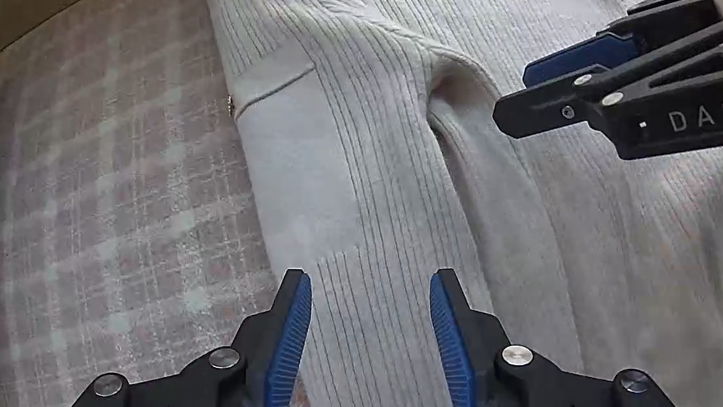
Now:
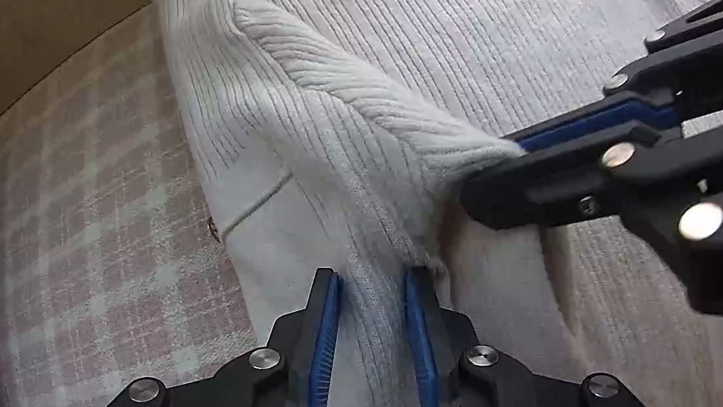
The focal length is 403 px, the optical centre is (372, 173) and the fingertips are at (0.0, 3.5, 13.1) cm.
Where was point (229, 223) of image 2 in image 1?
[252, 98]
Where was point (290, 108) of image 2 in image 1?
[329, 22]
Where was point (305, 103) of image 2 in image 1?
[341, 21]
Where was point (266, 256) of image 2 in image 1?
[279, 127]
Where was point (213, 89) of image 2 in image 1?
[252, 4]
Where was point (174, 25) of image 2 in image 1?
out of view
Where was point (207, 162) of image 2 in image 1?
[243, 54]
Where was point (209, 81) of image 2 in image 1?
out of view
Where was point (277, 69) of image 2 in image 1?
out of view
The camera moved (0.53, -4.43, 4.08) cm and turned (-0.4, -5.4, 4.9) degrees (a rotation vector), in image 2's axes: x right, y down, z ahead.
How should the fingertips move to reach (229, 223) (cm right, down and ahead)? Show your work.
Match in image 1: (252, 98)
Lens distortion: small
Corrected for the turn = (252, 98) rotated by (0.4, 5.4, -4.9) degrees = (286, 106)
Disparity in y = 106 − 223 = -117 px
Pixels from centre = 106 − 173 = -67 px
Depth = (focal length × move down − pixels from centre × move ahead) / disparity = (403 × (-4.43) − (-67) × 4.08) / (-117) = (-1785.29 − (-273.36)) / (-117) = -1511.93 / (-117) = 12.9 cm
Right of the camera ≈ -4.9 cm
Down from the camera ≈ 1.7 cm
From the fingertips = (right, down, depth) − fingertips = (-4.9, 1.7, 12.9) − (0.0, 3.5, 13.1) = (-4.9, -1.8, -0.2) cm
Between the fingers? maybe
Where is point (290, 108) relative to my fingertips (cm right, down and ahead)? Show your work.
Match in image 1: (329, 22)
Lens distortion: too large to triangulate
Depth by eye ≈ 12.9 cm
Right of the camera = (x − centre x) × depth / focal length = (290 − 372) × 12.9 / 403 = -2.6 cm
Down from the camera = (y − centre y) × depth / focal length = (108 − 173) × 12.9 / 403 = -2.1 cm
From the fingertips = (right, down, depth) − fingertips = (-2.6, -2.1, 12.9) − (0.0, 3.5, 13.1) = (-2.6, -5.6, -0.2) cm
Between the fingers? no
